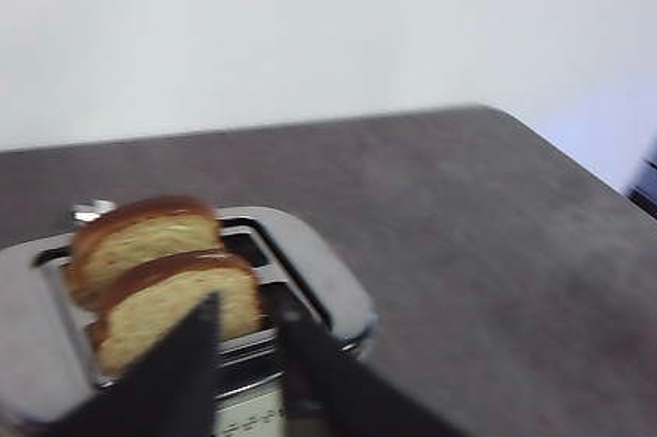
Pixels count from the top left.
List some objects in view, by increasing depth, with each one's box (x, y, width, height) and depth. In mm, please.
bread slice: [88, 251, 174, 125]; 366 mm
bread slice: [67, 196, 156, 113]; 431 mm

